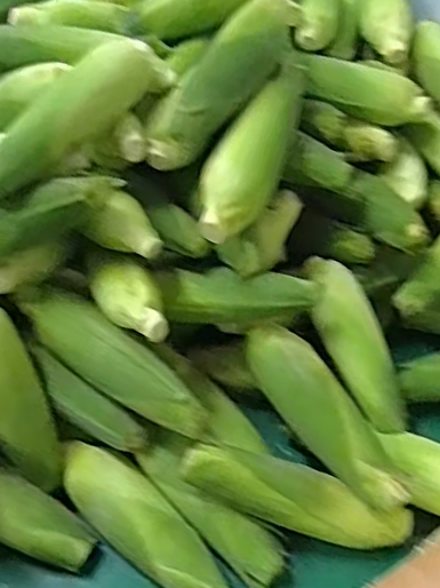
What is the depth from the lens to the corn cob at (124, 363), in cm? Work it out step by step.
Opposite edges: (26, 294), (204, 432)
Real span across the view ~ 22.2 cm
Span in pixels = sqrt((204 - 26)**2 + (432 - 294)**2) = 225 px
Focal length ~ 660 px
Depth = focal length * real span / span in pixels = 660 * 22.2 / 225 = 65.1 cm
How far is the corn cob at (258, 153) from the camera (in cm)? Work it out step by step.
Opposite edges: (305, 74), (200, 232)
Real span across the view ~ 19.6 cm
Span in pixels = sqrt((305 - 200)**2 + (232 - 74)**2) = 190 px
Depth = focal length * real span / span in pixels = 660 * 19.6 / 190 = 68.1 cm
